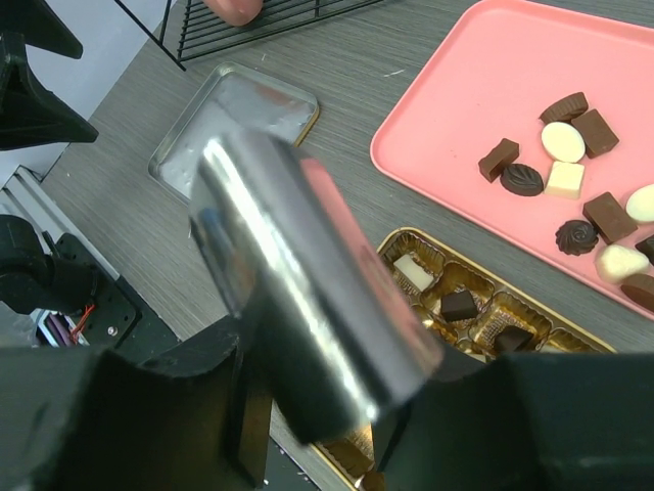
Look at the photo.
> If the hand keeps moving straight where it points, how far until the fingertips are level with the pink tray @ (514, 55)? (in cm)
roughly 30.8 centimeters
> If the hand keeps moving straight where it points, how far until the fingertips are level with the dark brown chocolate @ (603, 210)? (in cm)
roughly 13.5 centimeters
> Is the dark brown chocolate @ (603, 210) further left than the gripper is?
no
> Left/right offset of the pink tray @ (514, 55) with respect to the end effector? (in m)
right 0.182 meters
